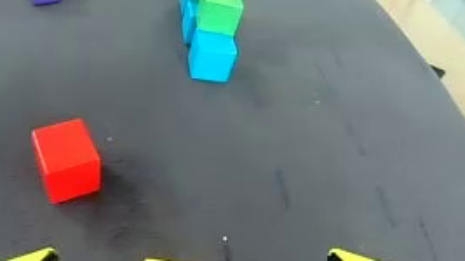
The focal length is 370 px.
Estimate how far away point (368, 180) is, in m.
0.256
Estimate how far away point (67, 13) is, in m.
0.315
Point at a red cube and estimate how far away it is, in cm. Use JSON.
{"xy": [68, 160], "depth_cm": 17.5}
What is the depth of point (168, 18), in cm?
34.5
